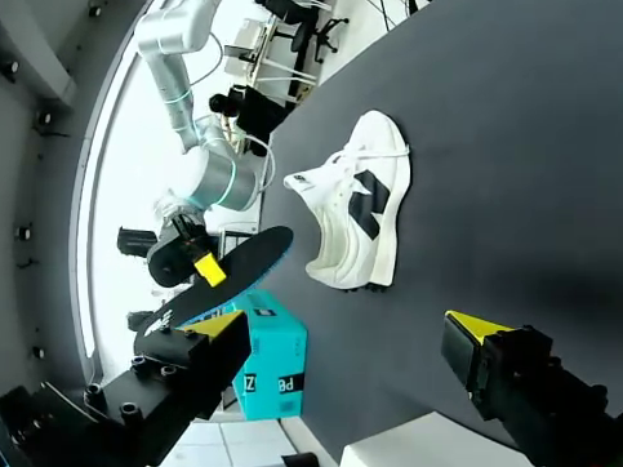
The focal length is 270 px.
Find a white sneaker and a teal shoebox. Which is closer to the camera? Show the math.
White sneaker: at (354, 194), depth ≈ 38.3 cm
Teal shoebox: at (267, 386), depth ≈ 55.9 cm
Comparison: 38.3 < 55.9
Closer to the camera: white sneaker
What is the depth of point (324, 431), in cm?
49.2
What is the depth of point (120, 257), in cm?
244.5
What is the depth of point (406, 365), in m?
0.344
